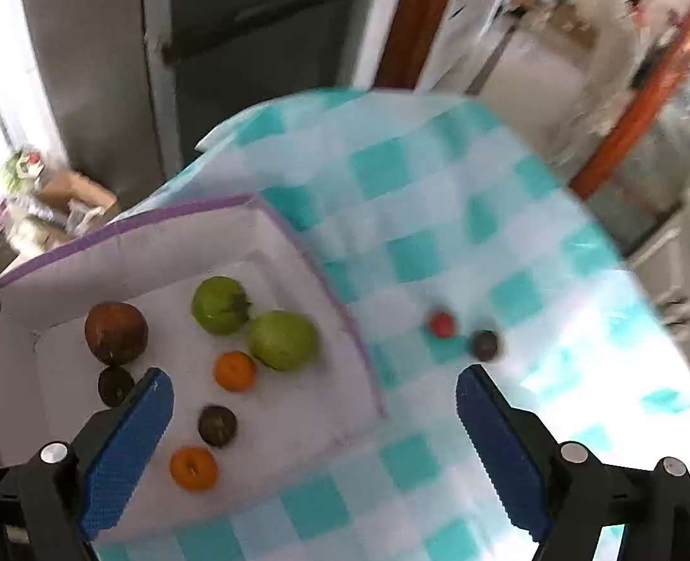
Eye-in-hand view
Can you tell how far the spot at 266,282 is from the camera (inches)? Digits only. 17.7
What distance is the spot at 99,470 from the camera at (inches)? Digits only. 2.6
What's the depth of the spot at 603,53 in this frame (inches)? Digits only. 61.5
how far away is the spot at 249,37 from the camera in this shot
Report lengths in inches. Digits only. 24.7
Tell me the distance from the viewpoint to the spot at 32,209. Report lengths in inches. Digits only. 35.0
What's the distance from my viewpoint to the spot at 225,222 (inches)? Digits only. 15.0
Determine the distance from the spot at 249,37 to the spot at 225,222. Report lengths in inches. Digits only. 18.8
